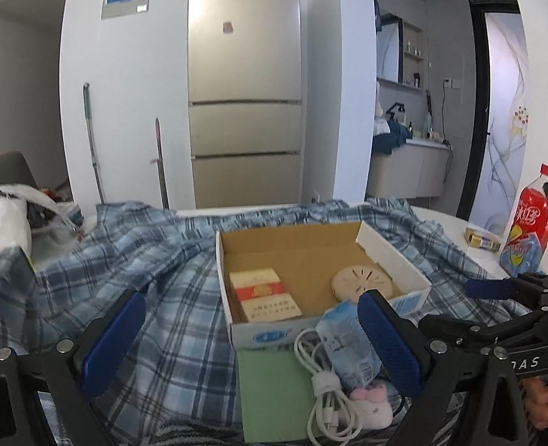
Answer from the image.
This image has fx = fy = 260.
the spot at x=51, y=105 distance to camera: 213.8 cm
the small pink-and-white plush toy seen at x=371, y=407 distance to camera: 15.0 cm
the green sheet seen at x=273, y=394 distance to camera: 17.3 cm
